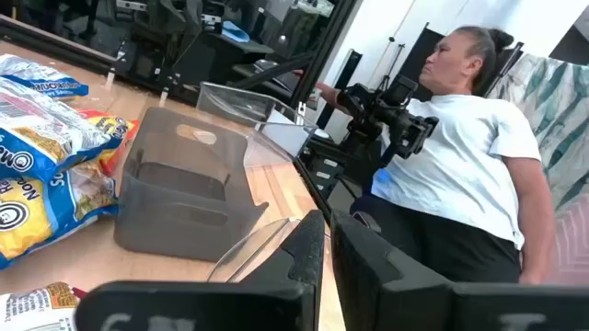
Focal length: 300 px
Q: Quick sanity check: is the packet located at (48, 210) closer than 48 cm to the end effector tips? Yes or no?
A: yes
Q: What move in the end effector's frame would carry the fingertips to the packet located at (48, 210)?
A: left by 19.8 cm, down by 5.0 cm, forward by 10.0 cm
